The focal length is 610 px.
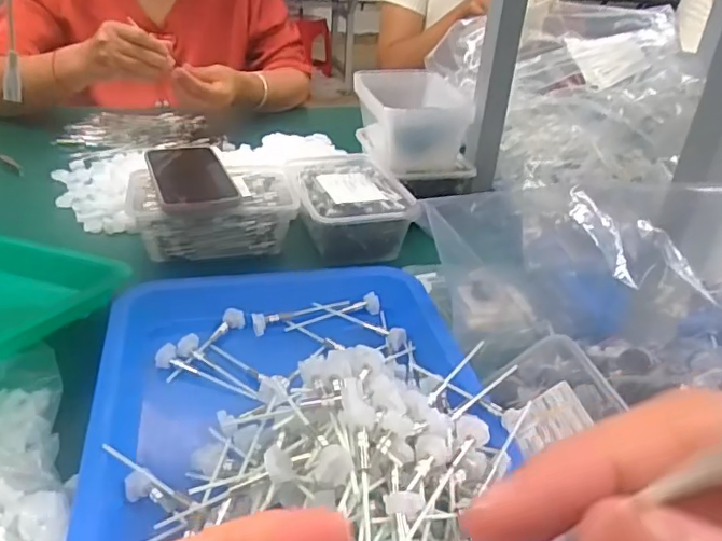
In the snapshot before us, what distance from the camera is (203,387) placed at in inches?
18.00

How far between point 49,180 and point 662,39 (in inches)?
30.80

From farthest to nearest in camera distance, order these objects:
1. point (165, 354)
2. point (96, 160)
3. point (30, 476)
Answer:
point (96, 160)
point (165, 354)
point (30, 476)

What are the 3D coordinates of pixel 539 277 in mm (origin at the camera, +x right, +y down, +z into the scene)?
(171, 7, 586)

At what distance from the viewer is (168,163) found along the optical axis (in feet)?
2.932

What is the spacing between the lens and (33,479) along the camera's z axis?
14.04 inches

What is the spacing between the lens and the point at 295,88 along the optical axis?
3.574 ft

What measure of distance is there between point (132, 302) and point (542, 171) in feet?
1.517

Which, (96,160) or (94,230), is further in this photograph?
(96,160)

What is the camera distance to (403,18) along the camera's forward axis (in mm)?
1240

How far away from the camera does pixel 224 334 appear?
1.670ft

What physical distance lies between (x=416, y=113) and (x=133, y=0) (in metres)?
0.633

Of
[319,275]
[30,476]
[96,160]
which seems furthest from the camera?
[96,160]

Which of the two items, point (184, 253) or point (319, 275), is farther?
point (184, 253)

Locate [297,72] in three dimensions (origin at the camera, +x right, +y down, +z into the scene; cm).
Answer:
(-11.2, -35.2, 108.7)

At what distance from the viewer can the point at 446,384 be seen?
0.427m

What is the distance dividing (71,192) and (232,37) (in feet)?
1.578

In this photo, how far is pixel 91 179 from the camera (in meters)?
0.756

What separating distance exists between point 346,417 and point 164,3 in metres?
0.943

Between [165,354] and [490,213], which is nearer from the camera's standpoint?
[165,354]

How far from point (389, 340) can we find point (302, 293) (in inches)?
3.75

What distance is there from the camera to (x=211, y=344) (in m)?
0.497

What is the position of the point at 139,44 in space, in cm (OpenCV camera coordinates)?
(-29.4, -29.9, 81.0)
